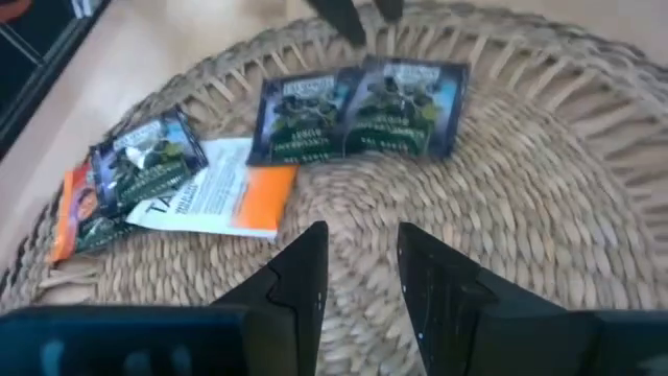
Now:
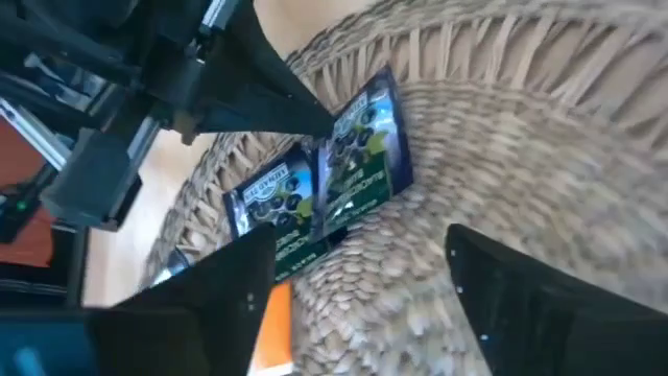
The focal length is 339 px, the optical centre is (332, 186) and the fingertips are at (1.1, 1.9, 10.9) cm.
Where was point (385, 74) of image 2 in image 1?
[460, 71]
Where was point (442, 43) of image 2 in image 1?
[501, 56]
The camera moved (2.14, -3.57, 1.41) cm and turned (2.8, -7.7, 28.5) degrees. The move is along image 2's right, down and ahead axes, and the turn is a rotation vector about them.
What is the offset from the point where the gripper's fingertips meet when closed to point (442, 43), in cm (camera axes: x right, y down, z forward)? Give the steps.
Same point in image 1: (501, 56)
Lens distortion: small
Without the rotation = (501, 56) rotated by (-2.8, 7.7, -28.5) degrees = (470, -12)
Shift in y = -12 − 43 = -55 px
Pixels from centre = -12 − 186 = -198 px
Depth = (focal length × move down − pixels from centre × move ahead) ÷ shift = (339 × (-3.57) − (-198) × 1.41) ÷ (-55) = (-1210.23 − (-279.18)) ÷ (-55) = -931.05 ÷ (-55) = 16.9 cm
Right of the camera = (x − centre x) × depth ÷ focal length = (442 − 332) × 16.9 ÷ 339 = 5.5 cm
Down from the camera = (y − centre y) × depth ÷ focal length = (43 − 186) × 16.9 ÷ 339 = -7.1 cm
Offset = (right, down, depth) − fingertips = (5.5, -7.1, 16.9) − (1.1, 1.9, 10.9) = (4.4, -9.0, 6.0) cm
If I closed now, would that point be between the fingertips? no
